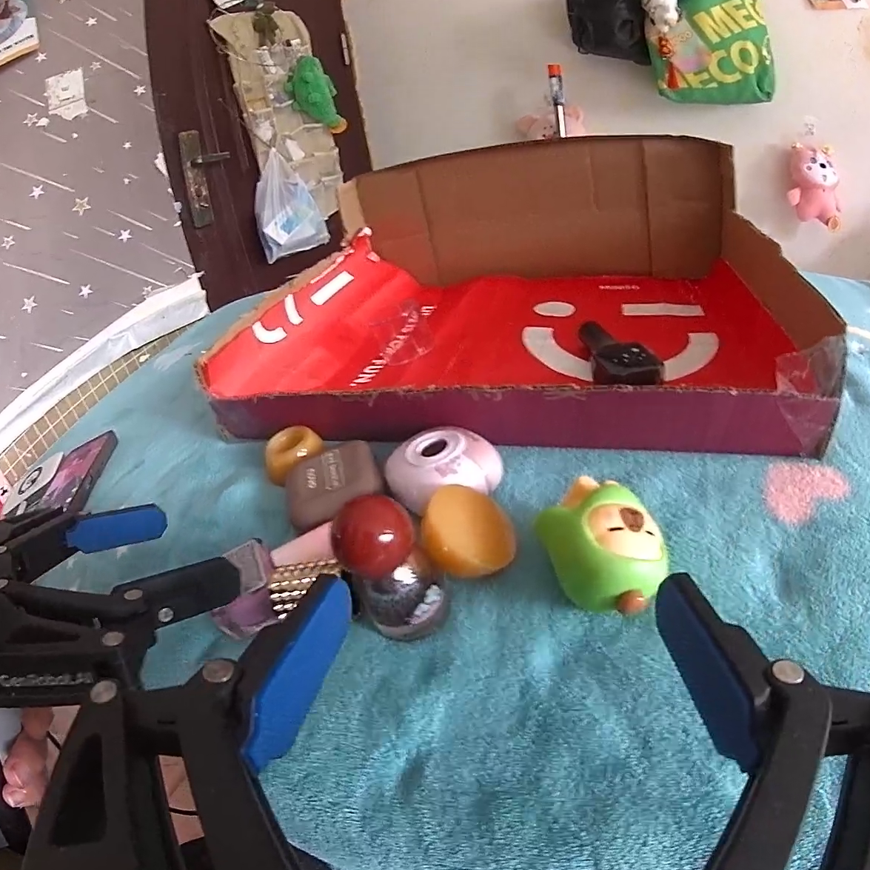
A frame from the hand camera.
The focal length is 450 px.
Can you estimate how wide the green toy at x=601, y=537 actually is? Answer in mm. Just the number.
36

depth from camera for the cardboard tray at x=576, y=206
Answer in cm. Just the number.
36.3

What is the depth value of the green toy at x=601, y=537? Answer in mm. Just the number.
136

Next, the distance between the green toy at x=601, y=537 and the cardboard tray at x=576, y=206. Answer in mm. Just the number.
342

